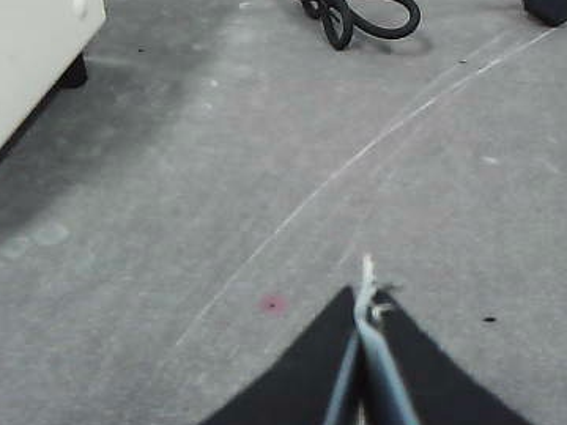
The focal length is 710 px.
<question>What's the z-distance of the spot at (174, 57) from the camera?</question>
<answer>48.3 centimeters</answer>
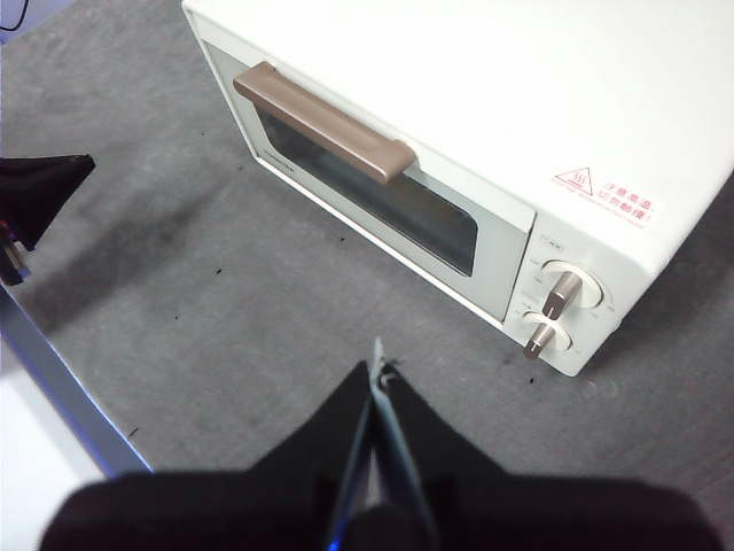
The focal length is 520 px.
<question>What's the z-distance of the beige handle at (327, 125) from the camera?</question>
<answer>31.3 centimeters</answer>
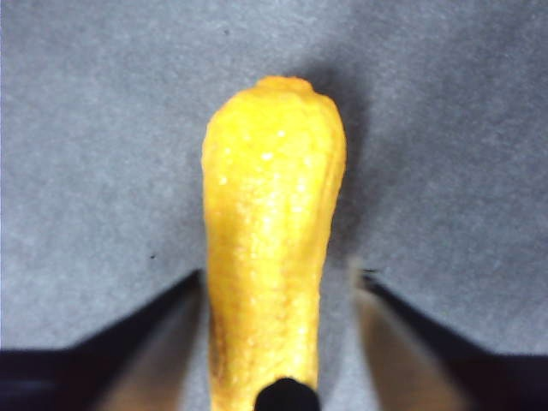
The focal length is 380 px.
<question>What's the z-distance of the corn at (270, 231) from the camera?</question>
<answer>10.0 centimeters</answer>
